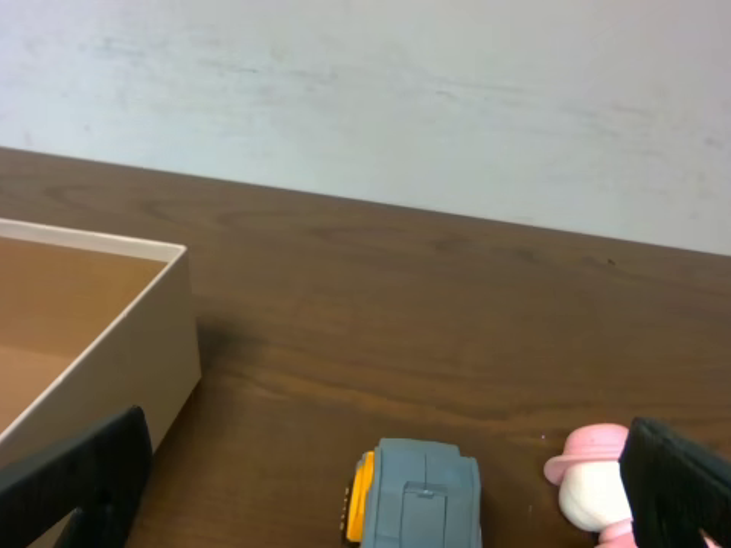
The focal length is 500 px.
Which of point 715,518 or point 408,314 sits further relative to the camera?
point 408,314

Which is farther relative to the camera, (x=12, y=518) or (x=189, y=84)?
(x=189, y=84)

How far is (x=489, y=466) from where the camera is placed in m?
0.293

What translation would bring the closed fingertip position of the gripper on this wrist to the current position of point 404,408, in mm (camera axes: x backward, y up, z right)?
(-232, -55, 23)

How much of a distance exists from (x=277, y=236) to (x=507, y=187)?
26.9 cm

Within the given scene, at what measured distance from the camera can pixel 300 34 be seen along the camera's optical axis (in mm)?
522

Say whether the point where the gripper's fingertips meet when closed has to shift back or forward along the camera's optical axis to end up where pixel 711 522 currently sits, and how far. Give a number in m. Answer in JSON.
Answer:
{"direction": "back", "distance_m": 0.026}

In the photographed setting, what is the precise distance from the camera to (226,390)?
329mm

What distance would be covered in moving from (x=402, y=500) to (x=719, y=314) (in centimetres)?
42.4

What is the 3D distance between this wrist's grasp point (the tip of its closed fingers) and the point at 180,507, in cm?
20.8

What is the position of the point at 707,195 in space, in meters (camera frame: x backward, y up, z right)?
(-0.536, 0.088, 0.383)

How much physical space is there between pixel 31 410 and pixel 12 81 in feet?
1.995

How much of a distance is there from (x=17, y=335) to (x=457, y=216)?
0.446 m

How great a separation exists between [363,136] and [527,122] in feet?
0.598

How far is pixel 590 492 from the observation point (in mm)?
241

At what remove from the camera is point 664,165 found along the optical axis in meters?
0.528

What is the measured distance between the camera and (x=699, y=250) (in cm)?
57.0

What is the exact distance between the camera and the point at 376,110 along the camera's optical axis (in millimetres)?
548

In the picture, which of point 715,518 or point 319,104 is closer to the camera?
point 715,518

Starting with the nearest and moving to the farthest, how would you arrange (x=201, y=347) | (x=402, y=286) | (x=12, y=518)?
(x=12, y=518) → (x=201, y=347) → (x=402, y=286)

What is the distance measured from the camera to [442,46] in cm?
50.3

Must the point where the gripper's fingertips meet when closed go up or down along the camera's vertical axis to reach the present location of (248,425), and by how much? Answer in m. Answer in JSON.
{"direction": "down", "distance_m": 0.058}

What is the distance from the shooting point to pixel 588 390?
355mm

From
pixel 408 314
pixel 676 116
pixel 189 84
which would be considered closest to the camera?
pixel 408 314

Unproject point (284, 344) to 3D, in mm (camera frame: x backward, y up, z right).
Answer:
(-372, -53, -61)

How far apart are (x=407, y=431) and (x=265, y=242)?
264mm

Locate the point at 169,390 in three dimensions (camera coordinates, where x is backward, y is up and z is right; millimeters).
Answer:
(-287, -67, -112)
